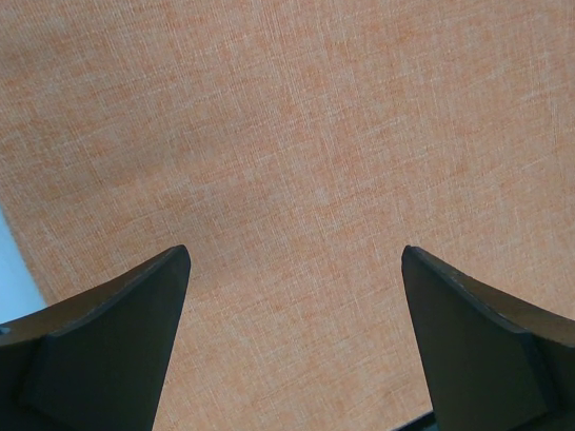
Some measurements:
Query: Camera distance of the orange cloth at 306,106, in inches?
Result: 10.4 inches
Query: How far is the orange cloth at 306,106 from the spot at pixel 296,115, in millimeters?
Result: 9 millimeters
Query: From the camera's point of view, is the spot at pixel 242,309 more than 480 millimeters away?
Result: no
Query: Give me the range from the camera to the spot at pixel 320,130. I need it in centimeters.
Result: 27.0 centimeters
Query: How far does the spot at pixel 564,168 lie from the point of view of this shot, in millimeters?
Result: 332 millimeters
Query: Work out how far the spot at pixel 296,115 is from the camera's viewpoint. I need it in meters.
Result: 0.263 meters
